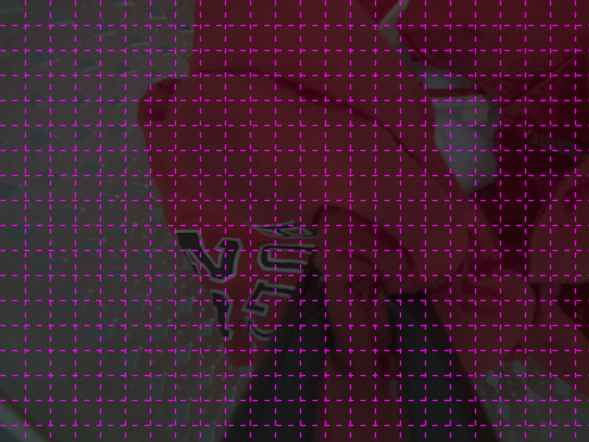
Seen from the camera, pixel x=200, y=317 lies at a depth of 151 mm.
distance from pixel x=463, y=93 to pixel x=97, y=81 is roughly 131 mm
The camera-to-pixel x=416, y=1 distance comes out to 128 mm.
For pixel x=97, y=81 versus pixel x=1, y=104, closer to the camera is pixel x=1, y=104.
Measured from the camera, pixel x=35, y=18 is 98 mm away.
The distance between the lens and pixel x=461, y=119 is 139 mm.
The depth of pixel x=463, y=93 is 137 mm.
